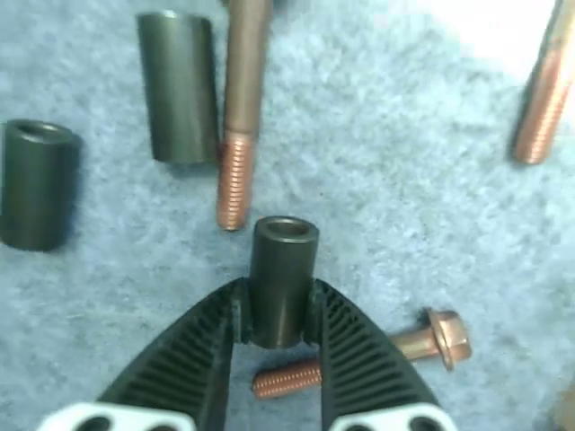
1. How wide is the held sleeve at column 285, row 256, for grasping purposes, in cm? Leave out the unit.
1.7
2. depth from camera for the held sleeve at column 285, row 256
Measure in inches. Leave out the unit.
4.1
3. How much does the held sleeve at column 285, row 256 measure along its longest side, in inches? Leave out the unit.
1.5
